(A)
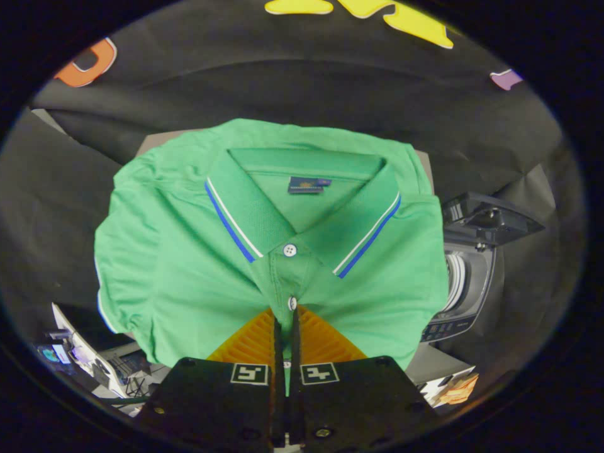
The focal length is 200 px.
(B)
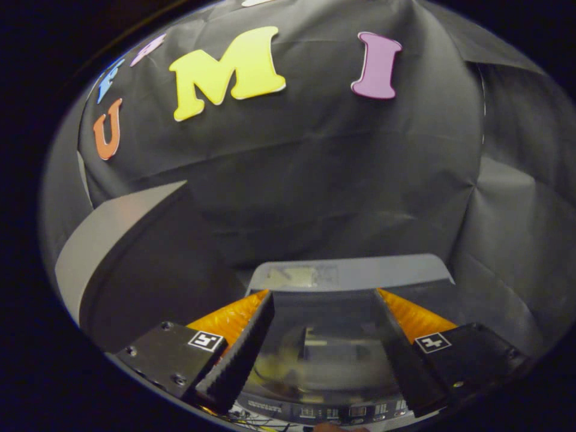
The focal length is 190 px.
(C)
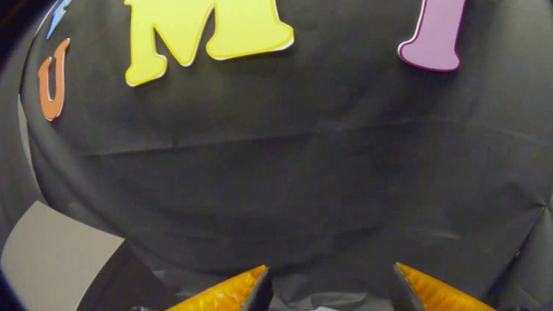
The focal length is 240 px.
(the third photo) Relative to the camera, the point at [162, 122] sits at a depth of 43.3cm.
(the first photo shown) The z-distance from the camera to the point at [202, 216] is 15.5cm.
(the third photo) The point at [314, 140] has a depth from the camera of 41.8cm.
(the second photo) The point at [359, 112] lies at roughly 30.6cm from the camera.
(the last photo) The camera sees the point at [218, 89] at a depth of 38.7cm.
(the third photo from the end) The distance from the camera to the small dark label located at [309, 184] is 15.8cm.
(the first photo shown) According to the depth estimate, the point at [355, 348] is 8.3cm from the camera.
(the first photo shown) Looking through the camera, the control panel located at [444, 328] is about 37.7cm away.
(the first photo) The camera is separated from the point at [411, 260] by 15.2cm.
